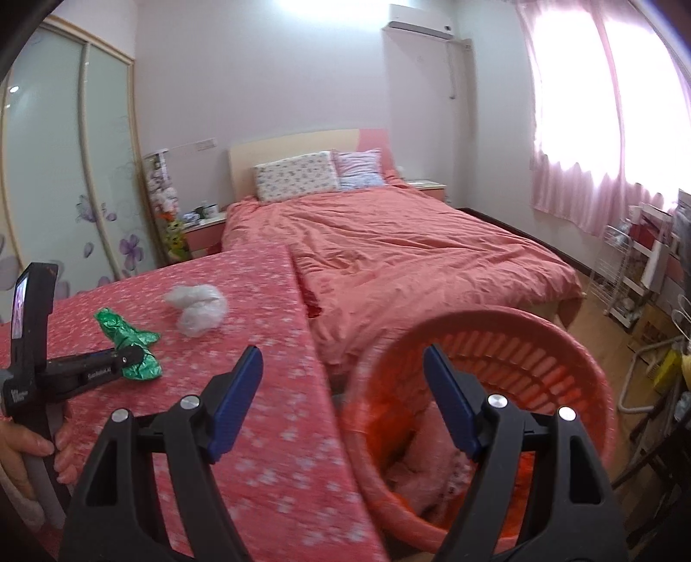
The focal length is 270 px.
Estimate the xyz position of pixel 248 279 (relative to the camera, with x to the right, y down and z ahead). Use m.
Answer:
(-0.146, -0.005, 0.391)

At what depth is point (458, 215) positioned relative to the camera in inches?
55.86

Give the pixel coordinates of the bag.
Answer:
[130,342]

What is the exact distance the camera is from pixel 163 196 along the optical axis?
181.0 cm

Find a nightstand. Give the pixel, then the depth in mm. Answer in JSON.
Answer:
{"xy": [203, 225], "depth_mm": 1872}

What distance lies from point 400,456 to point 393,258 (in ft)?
2.471

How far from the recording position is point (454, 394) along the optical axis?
81 millimetres

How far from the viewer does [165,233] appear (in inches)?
78.75

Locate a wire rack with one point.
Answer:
(626,277)

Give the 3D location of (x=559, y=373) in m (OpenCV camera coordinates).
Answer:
(0.259, 0.108, 0.228)

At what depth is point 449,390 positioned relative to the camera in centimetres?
8.6

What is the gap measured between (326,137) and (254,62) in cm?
102.8

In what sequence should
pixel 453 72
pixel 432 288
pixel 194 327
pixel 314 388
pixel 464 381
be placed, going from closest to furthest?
1. pixel 464 381
2. pixel 314 388
3. pixel 194 327
4. pixel 432 288
5. pixel 453 72

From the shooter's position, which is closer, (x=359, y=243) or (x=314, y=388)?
(x=314, y=388)

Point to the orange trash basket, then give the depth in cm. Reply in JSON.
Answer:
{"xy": [562, 359], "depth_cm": 22.6}

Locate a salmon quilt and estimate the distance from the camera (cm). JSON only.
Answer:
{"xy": [410, 251], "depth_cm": 102.8}

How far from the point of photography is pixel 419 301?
0.704 m

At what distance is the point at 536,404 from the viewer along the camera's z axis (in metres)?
0.258

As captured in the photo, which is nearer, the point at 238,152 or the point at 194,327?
the point at 194,327

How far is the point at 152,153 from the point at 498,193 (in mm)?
3426

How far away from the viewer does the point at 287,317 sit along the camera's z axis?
0.993 ft

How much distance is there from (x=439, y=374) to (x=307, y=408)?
0.445ft
